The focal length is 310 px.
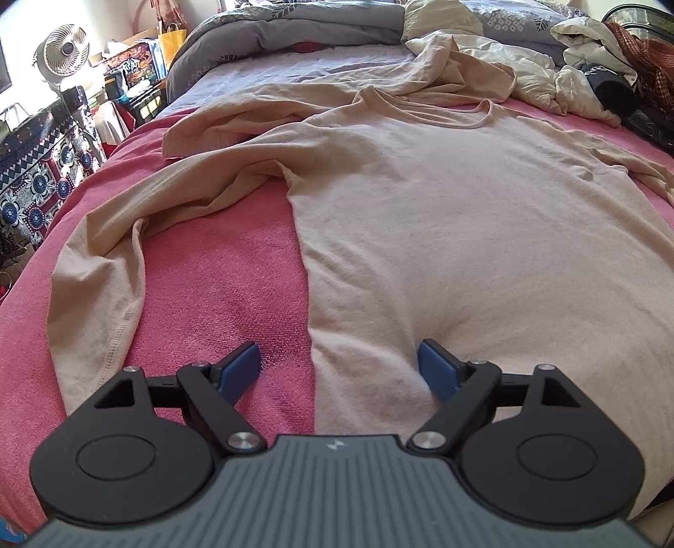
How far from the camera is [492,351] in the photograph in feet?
0.45

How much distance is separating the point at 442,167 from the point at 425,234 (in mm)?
93

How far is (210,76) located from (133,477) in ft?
2.94

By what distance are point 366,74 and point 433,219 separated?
14.37 inches

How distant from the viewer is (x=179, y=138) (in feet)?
1.00

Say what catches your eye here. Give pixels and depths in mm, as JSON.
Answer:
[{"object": "beige shirt", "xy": [463, 235], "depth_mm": 196}]

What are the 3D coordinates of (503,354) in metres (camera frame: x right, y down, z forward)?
(0.081, 0.039, 0.136)

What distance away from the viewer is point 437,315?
15.6cm

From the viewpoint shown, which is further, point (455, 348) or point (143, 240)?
point (143, 240)

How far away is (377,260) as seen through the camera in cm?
18.4

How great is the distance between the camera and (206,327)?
16.1 cm

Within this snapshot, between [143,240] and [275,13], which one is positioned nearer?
[143,240]

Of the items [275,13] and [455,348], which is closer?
[455,348]

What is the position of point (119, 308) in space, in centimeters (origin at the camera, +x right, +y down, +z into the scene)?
(-13.5, 2.1, 15.8)

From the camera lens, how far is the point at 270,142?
24.8cm

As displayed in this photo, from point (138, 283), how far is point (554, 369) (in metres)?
0.22

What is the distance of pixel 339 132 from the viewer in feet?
0.87

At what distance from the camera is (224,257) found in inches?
7.79
